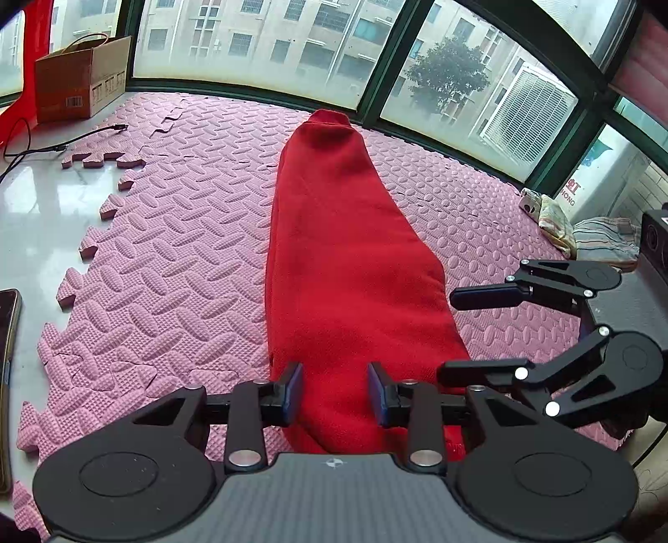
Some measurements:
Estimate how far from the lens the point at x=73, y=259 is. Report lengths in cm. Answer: 20.1 centimeters.
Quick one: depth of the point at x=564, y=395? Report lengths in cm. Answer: 11.3 centimeters.
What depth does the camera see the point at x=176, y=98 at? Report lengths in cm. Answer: 46.0 centimeters.
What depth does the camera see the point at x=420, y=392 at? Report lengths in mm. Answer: 100 millimeters.
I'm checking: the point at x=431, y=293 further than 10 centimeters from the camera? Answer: Yes.
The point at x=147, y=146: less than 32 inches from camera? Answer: Yes.
